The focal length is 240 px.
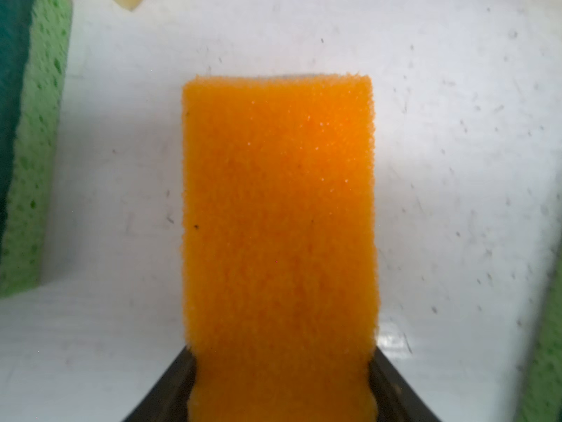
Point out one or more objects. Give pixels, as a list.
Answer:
- orange sponge (279,204)

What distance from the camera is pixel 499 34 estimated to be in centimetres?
10.7

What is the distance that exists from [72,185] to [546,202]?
0.206 meters

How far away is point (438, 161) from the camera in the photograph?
0.104 metres

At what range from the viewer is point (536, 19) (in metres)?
0.108

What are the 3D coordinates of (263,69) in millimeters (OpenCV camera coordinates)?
(-8, -59, 103)

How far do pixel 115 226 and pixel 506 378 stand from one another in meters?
0.176

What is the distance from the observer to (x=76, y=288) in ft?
0.324

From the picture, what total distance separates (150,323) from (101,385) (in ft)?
0.098

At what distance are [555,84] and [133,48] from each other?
7.47 inches

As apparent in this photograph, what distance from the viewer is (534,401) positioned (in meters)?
0.097

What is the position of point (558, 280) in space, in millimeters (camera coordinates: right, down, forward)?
(117, 27, 101)

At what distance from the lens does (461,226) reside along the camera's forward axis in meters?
0.104

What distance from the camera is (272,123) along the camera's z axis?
3.20 inches

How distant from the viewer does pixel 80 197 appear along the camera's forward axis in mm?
100
